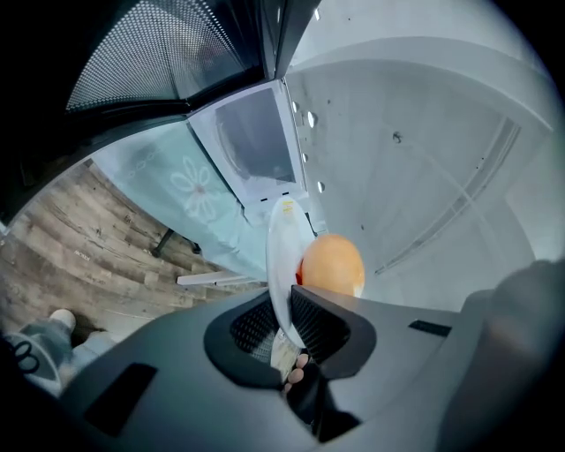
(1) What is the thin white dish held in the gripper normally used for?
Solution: Serving or holding food
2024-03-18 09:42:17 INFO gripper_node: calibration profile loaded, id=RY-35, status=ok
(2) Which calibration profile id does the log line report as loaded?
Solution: The loaded calibration profile id is RY-35.
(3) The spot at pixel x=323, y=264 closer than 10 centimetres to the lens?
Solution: no
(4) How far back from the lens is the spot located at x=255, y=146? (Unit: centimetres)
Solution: 34.3 centimetres
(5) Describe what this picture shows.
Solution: A fisheye view from a gripper shows its dark jaws around a white plate, with a round orange object beside it, a pale surface to the right and a wood-look floor to the left.
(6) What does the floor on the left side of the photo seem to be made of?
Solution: The floor seems to be made of wood or wood-look planks.
